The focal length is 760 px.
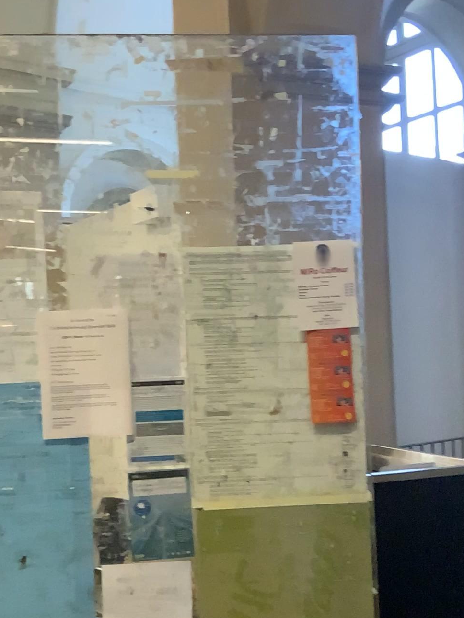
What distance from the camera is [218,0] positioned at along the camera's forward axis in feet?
14.0

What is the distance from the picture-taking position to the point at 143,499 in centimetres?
178

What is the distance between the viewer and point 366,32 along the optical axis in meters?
4.34

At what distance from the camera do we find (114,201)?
5.91ft

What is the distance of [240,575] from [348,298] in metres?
0.71

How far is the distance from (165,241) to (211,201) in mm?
146

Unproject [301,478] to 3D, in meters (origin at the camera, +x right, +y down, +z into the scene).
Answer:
(0.17, 0.41, 1.84)

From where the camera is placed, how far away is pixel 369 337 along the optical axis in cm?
453

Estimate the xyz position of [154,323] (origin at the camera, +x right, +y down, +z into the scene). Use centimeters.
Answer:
(-19, 4, 182)

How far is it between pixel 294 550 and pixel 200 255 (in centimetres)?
74

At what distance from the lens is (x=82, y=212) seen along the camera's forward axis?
1.79 metres

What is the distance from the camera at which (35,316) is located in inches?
69.3

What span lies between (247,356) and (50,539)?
0.64m

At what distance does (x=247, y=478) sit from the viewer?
1.82 m

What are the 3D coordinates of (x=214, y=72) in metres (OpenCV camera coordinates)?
(-0.04, -0.57, 1.88)

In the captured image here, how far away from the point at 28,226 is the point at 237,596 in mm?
1008

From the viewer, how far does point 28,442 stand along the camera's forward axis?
5.76 feet

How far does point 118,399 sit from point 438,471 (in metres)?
1.51
